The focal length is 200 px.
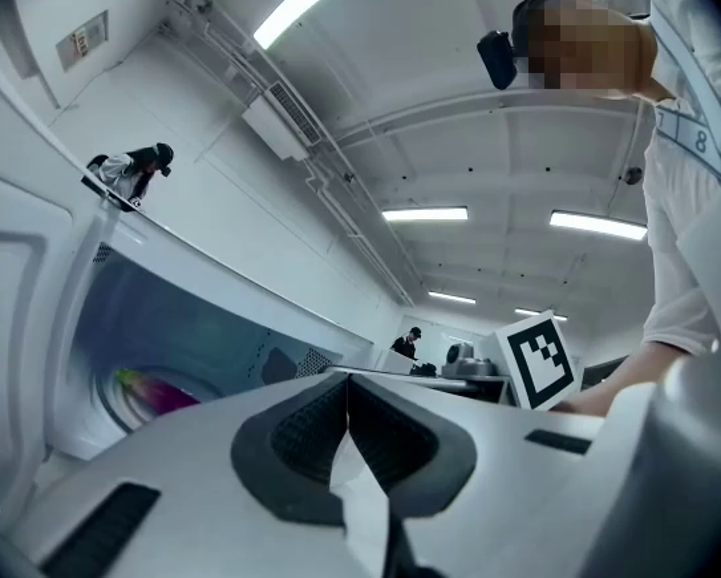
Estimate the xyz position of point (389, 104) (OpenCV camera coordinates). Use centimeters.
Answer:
(35.2, -201.0, 169.6)

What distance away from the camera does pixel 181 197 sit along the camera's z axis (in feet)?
5.490

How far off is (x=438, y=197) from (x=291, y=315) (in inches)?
139.26

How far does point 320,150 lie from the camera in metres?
2.425

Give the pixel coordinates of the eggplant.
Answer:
(156,395)

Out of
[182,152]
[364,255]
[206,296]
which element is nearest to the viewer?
[206,296]

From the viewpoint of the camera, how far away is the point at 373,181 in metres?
3.260

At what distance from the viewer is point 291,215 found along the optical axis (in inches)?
115.07

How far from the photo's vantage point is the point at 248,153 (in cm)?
213.9

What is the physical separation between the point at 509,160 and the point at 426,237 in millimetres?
2457

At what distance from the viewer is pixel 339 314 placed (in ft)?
13.948

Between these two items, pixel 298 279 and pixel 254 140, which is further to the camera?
pixel 298 279

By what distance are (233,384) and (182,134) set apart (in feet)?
9.379

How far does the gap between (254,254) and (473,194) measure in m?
3.395

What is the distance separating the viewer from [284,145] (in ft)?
6.897

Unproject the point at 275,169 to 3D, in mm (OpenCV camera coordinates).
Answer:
(-1237, -1762, 2513)

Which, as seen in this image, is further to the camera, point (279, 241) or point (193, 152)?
point (279, 241)

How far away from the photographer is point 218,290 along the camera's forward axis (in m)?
0.145
